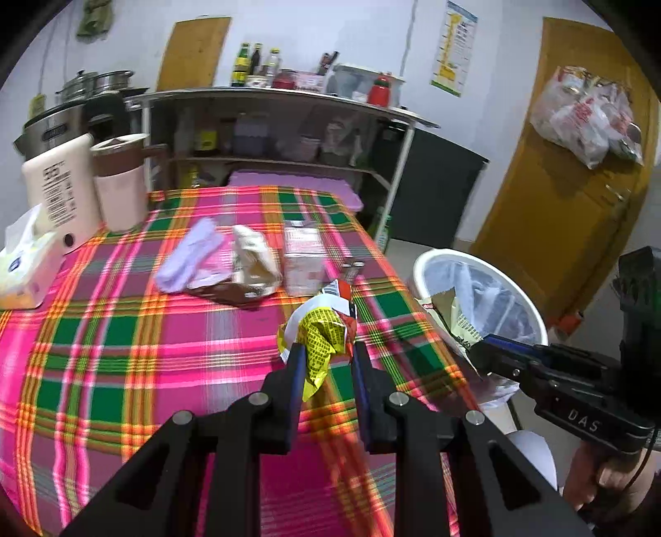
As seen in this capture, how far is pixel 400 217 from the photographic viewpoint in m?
1.38

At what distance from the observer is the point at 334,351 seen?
11.7cm

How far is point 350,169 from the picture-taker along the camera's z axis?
114.3 cm

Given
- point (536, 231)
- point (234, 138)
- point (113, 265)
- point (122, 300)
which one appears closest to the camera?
point (122, 300)

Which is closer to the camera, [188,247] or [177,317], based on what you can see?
[177,317]

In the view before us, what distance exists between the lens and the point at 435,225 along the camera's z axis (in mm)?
1429

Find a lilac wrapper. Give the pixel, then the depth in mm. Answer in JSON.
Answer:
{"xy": [187, 256], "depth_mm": 236}

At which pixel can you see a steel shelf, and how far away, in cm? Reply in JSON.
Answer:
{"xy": [289, 124], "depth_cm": 108.2}

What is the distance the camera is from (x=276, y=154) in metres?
1.06

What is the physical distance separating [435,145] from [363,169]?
435 mm

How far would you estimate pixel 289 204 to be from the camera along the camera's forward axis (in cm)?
41.6

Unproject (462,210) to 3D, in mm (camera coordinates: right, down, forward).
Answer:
(839, -453, 1373)

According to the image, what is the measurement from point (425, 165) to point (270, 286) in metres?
1.30

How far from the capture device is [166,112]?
2.400 ft

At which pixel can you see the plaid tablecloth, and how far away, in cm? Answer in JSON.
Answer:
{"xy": [124, 330], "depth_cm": 17.6}

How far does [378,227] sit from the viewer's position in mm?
1105

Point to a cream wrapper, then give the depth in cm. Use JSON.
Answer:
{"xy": [253, 260], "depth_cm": 22.0}

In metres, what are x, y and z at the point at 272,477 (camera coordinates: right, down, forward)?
(-0.035, 0.124, 0.126)

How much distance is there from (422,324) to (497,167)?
1.55 metres

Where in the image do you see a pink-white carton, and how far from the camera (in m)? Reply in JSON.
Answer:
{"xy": [304, 260], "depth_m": 0.229}

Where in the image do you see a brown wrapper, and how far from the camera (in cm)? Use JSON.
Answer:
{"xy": [231, 295], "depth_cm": 22.1}

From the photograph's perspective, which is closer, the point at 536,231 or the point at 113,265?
the point at 113,265

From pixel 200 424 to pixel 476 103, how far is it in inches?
72.48
